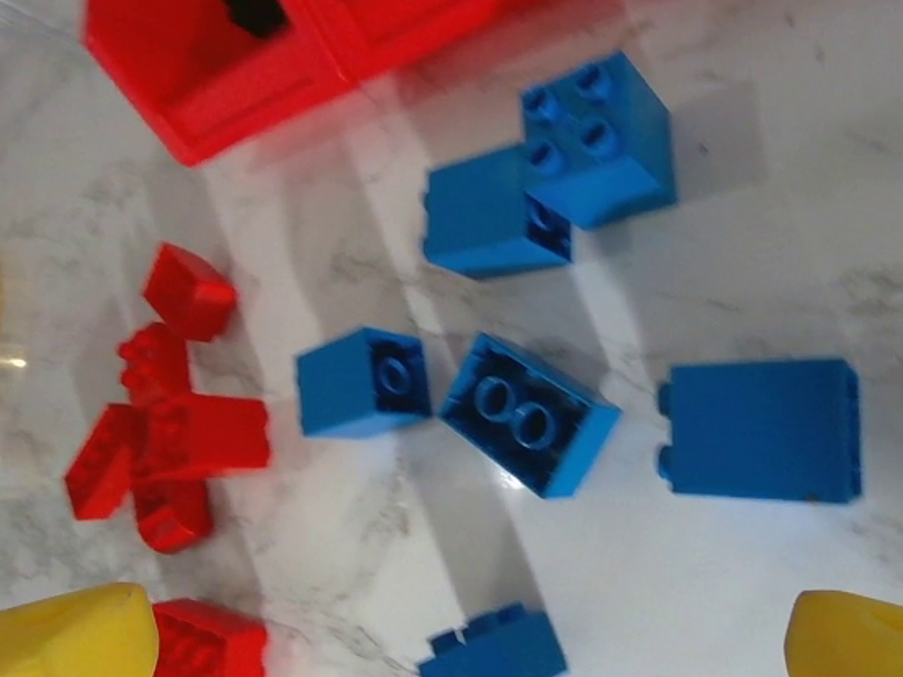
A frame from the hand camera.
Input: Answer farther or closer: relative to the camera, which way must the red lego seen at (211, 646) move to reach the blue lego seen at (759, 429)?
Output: Closer
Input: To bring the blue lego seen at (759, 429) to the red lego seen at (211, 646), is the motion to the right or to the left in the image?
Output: Left
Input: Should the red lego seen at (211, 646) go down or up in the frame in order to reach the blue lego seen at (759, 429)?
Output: Up
